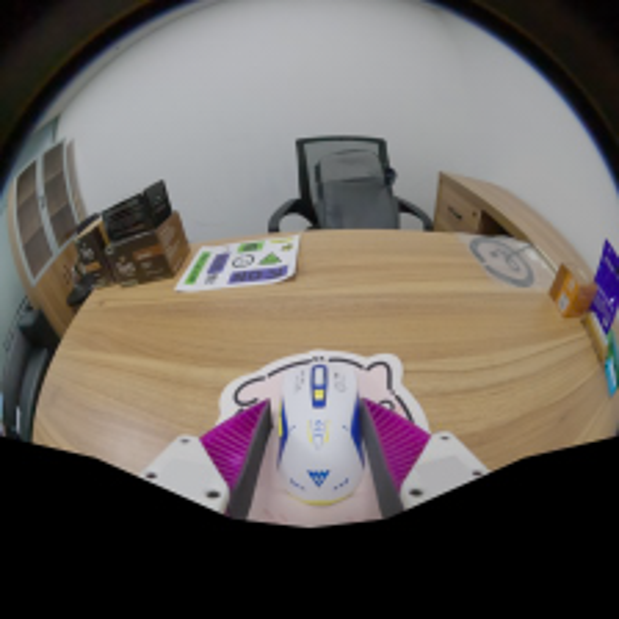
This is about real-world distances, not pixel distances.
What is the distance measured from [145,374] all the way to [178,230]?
0.911 feet

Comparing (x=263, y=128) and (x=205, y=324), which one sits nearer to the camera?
(x=205, y=324)

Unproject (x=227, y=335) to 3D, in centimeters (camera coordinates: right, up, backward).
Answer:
(-9.7, -3.2, -27.5)

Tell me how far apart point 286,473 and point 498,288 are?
1.258 ft

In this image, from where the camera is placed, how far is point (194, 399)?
0.702ft

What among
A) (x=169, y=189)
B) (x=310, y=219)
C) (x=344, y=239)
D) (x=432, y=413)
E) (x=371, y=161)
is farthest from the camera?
(x=169, y=189)

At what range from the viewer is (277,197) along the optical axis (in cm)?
144.5

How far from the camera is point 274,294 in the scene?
324mm

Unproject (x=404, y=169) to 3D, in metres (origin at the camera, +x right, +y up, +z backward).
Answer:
(0.595, 0.871, -1.250)

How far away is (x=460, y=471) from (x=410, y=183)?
63.87 inches

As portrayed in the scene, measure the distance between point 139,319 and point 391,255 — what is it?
41.7cm

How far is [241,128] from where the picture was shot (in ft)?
3.657

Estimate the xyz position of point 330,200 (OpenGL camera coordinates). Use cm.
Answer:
(7.9, 42.6, -88.2)

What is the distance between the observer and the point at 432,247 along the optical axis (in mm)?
390

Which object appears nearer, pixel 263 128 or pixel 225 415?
pixel 225 415

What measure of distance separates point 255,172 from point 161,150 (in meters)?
0.740

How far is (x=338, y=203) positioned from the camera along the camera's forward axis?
88.2 centimetres

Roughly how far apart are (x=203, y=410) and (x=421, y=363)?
0.224m

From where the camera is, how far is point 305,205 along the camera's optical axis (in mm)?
1038

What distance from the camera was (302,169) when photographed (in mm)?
954

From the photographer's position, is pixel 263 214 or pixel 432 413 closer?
pixel 432 413

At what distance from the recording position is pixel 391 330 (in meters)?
0.263

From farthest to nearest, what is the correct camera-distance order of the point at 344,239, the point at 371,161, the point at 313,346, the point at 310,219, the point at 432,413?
the point at 310,219 → the point at 371,161 → the point at 344,239 → the point at 313,346 → the point at 432,413
